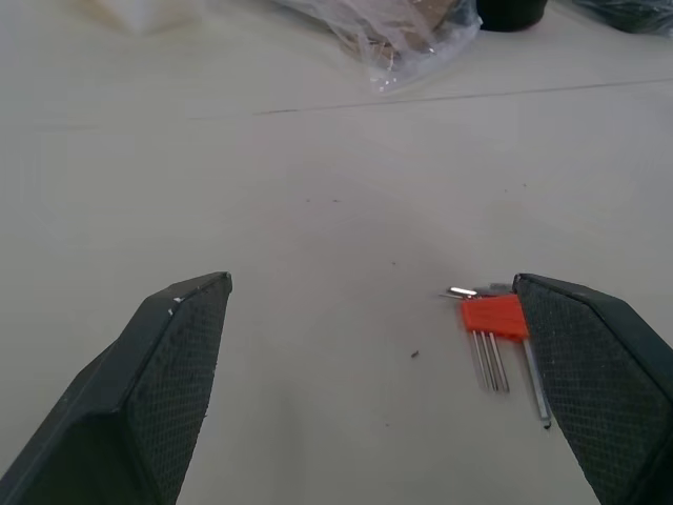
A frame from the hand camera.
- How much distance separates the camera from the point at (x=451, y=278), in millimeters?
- approximately 182 mm
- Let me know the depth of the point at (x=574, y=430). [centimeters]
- approximately 7.6 cm
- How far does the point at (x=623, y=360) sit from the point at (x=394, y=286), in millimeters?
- approximately 113 mm
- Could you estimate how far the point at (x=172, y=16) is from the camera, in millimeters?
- approximately 298 mm
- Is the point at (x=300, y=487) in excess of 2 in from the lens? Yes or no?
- yes
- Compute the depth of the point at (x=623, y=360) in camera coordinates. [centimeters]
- approximately 6.5 cm
